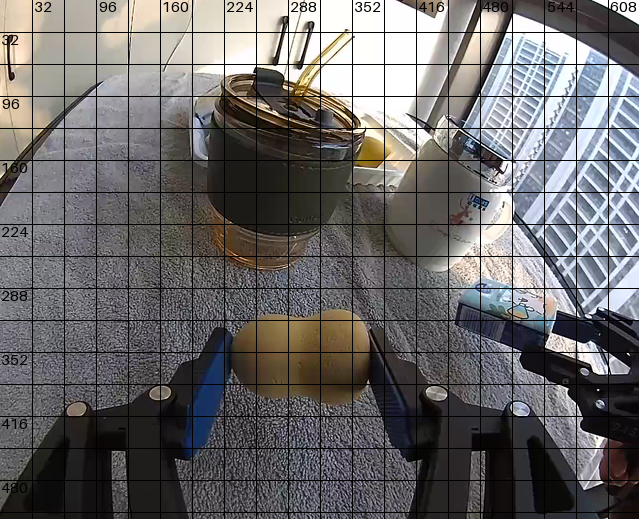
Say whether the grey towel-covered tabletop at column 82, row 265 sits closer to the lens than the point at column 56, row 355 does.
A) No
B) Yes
A
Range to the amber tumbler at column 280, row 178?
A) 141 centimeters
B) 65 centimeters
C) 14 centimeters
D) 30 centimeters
C
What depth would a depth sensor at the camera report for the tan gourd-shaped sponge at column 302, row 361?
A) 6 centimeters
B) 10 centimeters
B
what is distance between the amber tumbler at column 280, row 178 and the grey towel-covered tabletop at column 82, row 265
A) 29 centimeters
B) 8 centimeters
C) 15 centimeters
C
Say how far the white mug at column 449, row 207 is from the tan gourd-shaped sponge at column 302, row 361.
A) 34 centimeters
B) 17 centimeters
B
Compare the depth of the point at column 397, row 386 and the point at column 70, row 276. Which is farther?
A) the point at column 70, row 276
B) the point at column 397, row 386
A
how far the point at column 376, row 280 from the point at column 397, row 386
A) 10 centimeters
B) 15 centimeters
B
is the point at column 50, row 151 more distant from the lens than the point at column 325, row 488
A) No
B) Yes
B
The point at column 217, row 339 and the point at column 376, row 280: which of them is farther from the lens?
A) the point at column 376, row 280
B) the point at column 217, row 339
A
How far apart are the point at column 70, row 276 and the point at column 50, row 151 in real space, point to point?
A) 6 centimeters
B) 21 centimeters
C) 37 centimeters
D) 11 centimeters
B
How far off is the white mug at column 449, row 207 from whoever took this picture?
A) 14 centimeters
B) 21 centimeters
B
